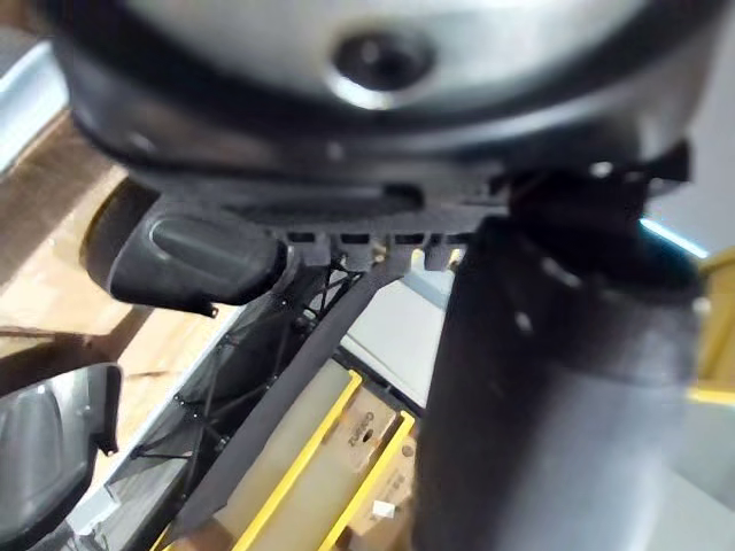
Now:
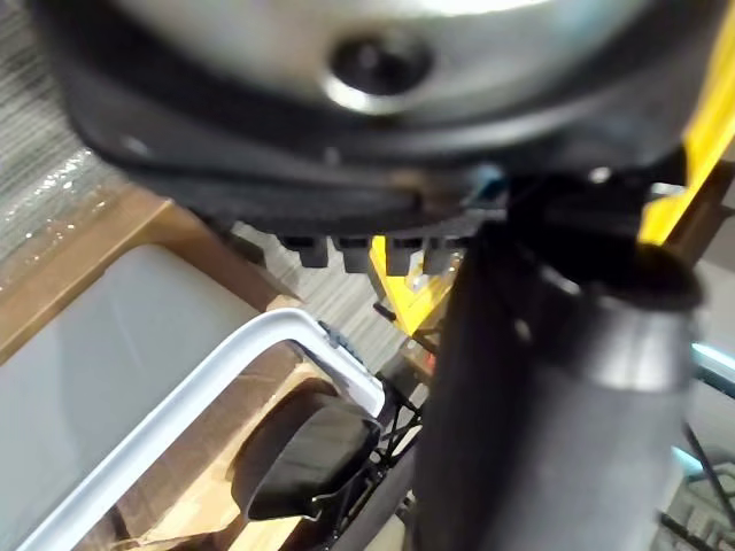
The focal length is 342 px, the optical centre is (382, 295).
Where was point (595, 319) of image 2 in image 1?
on the gripper
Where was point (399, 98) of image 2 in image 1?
moved
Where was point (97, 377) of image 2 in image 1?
out of view
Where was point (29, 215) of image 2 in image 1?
out of view
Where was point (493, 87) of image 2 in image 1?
moved
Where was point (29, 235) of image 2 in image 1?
out of view
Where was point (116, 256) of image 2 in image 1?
out of view
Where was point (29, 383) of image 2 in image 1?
out of view
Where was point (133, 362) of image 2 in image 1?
out of view
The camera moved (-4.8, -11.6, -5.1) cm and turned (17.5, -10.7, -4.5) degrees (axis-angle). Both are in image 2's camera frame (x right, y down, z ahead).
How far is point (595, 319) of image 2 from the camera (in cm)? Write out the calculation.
Same point in image 1: it moves with the camera, so can't triangulate
Depth by eye ≈ 4.1 cm
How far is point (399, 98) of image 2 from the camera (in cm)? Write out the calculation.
Same point in image 1: it moved, so can't triangulate
Depth by eye ≈ 4.2 cm
